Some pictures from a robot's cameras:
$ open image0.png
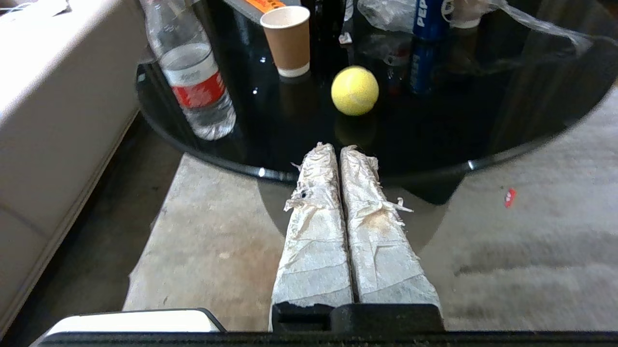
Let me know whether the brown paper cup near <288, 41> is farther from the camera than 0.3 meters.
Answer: Yes
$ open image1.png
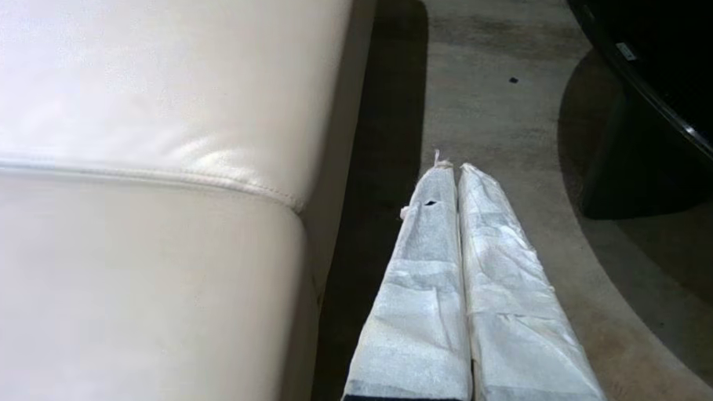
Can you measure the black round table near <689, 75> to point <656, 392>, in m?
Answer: 0.491 meters
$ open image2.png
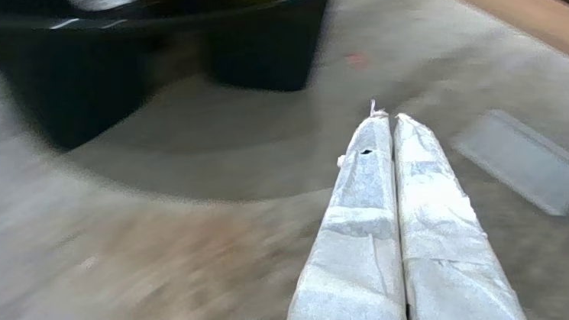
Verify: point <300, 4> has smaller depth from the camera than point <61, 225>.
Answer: Yes
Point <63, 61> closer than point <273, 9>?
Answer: No
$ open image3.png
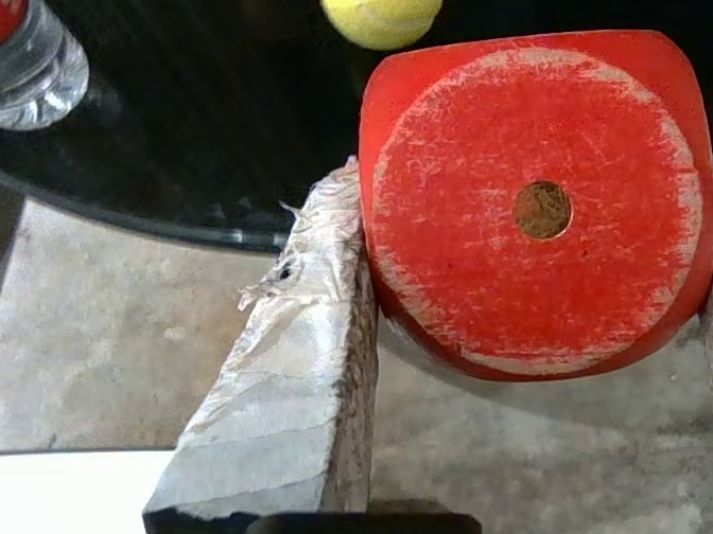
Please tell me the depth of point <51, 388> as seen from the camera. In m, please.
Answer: 0.862 meters
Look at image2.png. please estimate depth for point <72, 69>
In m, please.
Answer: 0.915 meters
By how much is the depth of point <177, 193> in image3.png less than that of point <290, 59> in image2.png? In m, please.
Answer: 0.719 meters
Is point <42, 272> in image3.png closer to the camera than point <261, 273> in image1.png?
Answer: No
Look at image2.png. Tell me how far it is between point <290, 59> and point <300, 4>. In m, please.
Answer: 0.478 meters
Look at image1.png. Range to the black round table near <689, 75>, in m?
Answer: 0.466 meters
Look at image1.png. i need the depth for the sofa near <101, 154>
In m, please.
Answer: 0.415 meters
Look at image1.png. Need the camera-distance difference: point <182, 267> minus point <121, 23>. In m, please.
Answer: -0.136 meters
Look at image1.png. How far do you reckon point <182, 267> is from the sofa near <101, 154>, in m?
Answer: 0.130 meters
